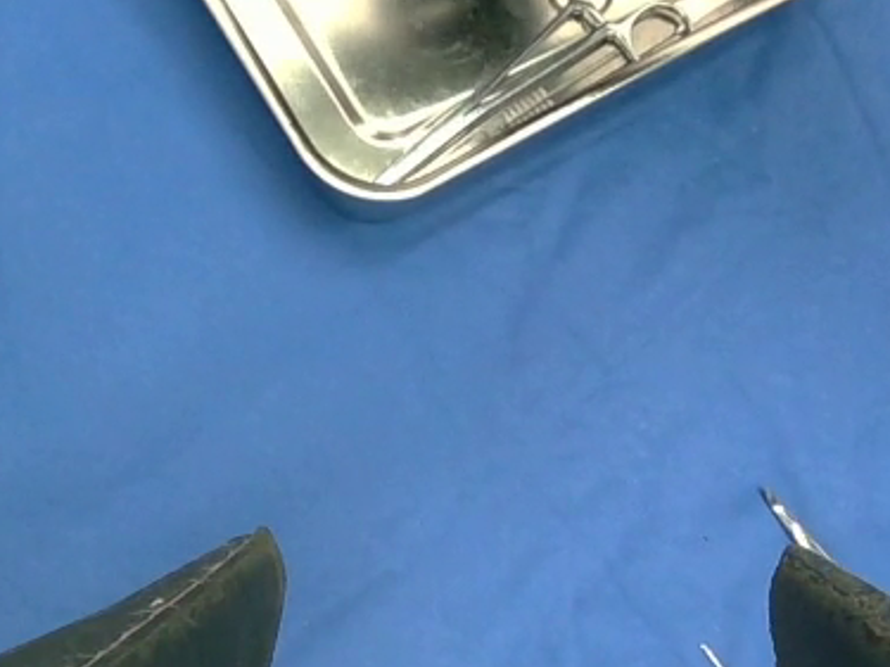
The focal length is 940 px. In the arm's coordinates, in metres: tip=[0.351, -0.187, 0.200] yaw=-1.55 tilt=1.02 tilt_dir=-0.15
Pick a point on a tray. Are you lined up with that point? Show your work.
Tray: at (402, 60)
Spot straight below the gripper: (388, 565)
Offset right in the image ≈ 0.000 m
Offset up in the image ≈ 0.186 m
Image right, in the arm's axes = (cos(yaw), sin(yaw)) = (cos(-1.55), sin(-1.55)) = (0.021, -1.000)
Image up, in the arm's axes = (-sin(yaw), cos(yaw)) = (1.000, 0.021)
Move = offset right · image right + offset up · image up = 0.000 · (0.021, -1.000) + 0.186 · (1.000, 0.021) = (0.186, 0.004) m
New position = tip + move = (0.351, -0.187) + (0.186, 0.004) = (0.537, -0.183) m
Distance to move = √(0.186² + 0.004²) = 0.186 m
Lined up (within 0.02 m)? 0.186 ≥ 0.02, so no
